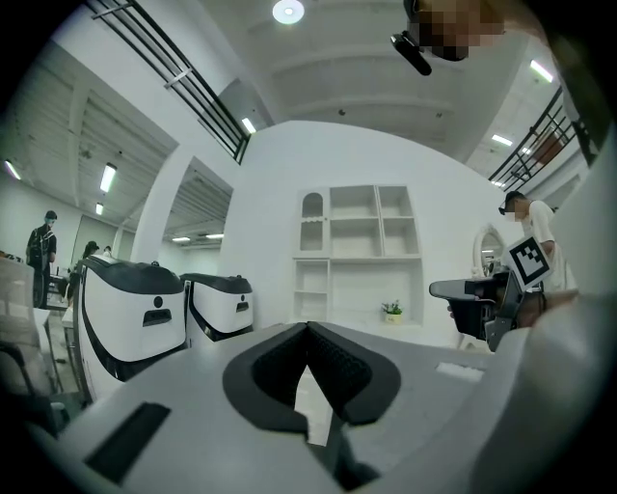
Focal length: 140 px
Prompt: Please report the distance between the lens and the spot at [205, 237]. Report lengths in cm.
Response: 449.3 cm.

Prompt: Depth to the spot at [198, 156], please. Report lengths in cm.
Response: The spot at [198, 156] sits about 137.5 cm away.

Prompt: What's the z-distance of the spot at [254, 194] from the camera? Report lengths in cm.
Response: I'd say 186.7 cm.

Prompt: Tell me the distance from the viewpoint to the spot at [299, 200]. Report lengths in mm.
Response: Maybe 1312 mm.

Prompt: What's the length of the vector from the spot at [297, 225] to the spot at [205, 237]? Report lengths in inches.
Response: Around 189.2 in.

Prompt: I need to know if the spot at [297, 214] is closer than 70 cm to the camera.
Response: No.

